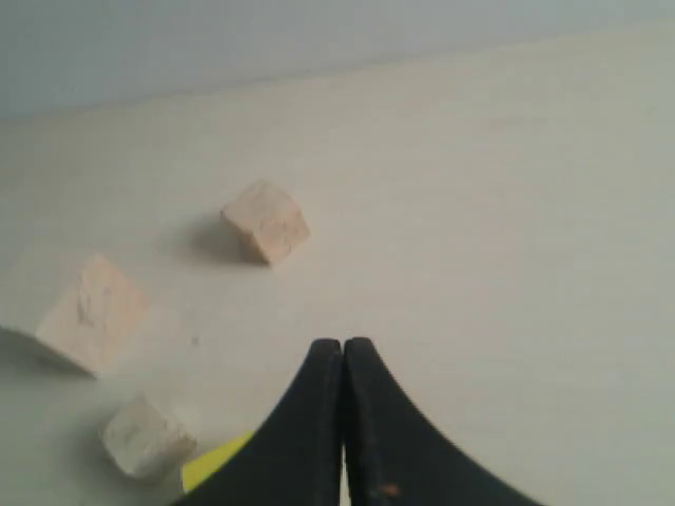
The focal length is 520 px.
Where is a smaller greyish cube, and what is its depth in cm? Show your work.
Position in the image: (146, 434)
Edge pixels: (116, 413), (171, 468)
Apparent size = sqrt((171 - 116)**2 + (468 - 413)**2) = 78 px
Actual size ~ 5.2 cm
Distance from the camera = focal length * actual size / apparent size = 520 * 5.2 / 78 = 34.7 cm
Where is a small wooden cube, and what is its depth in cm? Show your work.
Position in the image: (266, 219)
Edge pixels: (241, 193), (289, 254)
Apparent size = sqrt((289 - 241)**2 + (254 - 193)**2) = 78 px
Actual size ~ 6.8 cm
Distance from the camera = focal length * actual size / apparent size = 520 * 6.8 / 78 = 45.3 cm
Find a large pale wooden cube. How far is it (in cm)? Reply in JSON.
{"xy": [92, 312], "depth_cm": 40.9}
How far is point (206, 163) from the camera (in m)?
0.586
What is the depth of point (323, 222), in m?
0.475
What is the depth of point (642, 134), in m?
0.439
